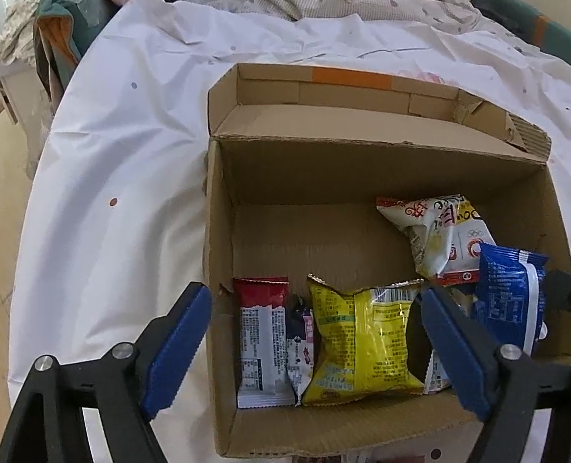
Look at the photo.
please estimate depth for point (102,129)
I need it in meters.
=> 0.306 m
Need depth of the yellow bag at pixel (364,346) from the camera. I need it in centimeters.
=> 19.5 cm
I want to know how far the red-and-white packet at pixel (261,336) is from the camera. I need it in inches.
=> 8.9 in
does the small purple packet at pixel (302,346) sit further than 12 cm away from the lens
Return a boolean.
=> true
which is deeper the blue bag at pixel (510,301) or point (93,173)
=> point (93,173)
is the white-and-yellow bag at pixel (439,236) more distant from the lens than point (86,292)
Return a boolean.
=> false
